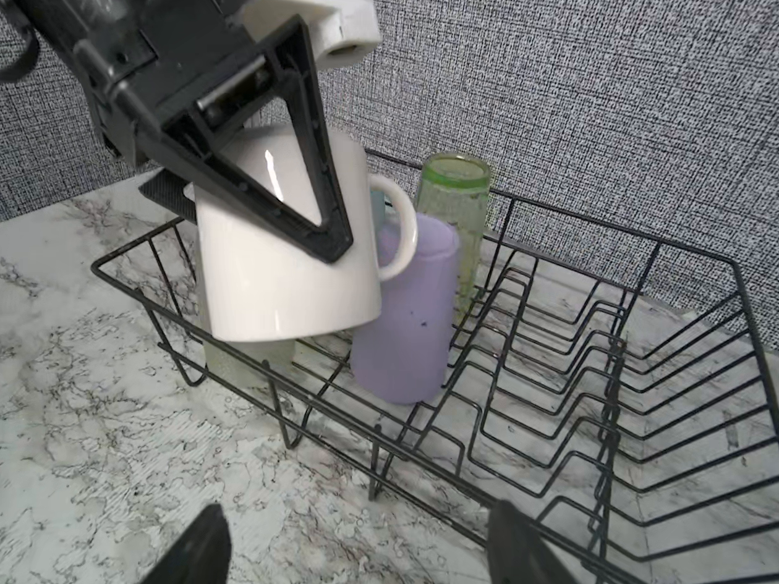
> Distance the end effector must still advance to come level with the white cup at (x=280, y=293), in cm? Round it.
9
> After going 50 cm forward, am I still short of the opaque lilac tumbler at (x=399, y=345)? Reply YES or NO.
NO
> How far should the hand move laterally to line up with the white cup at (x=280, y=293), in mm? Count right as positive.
-28
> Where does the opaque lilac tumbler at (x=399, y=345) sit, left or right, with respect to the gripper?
right
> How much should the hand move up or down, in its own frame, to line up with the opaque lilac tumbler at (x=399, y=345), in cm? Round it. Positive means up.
-9
